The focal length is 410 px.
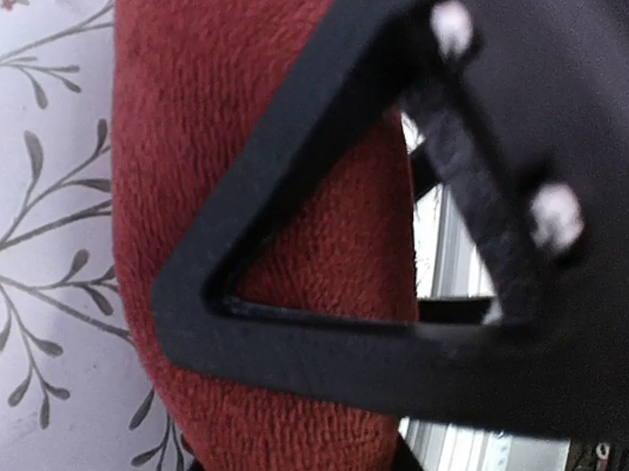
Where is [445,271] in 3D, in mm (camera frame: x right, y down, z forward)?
(69, 19, 208)

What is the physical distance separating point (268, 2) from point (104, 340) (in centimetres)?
7.6

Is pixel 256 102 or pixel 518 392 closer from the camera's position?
pixel 518 392

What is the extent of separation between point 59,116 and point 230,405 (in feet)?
0.23

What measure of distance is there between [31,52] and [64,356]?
0.07 metres

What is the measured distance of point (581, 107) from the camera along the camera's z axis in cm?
3.0

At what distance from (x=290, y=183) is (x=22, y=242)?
0.194 feet

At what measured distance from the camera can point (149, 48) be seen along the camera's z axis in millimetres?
61

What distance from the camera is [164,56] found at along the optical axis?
6.0 centimetres

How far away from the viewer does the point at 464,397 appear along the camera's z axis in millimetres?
37

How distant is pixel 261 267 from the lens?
0.202 feet

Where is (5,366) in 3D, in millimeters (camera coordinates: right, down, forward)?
(-62, 28, 64)

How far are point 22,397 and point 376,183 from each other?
0.270 ft

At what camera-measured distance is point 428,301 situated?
10.5 cm

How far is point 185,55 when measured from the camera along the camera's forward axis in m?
0.06

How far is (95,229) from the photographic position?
0.08 metres

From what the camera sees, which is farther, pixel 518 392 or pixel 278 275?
pixel 278 275

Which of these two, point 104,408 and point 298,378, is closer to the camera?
point 298,378

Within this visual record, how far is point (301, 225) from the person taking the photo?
0.06 meters

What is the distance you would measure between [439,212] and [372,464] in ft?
0.49

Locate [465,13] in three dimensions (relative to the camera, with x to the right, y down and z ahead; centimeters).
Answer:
(1.5, -2.1, 3.4)
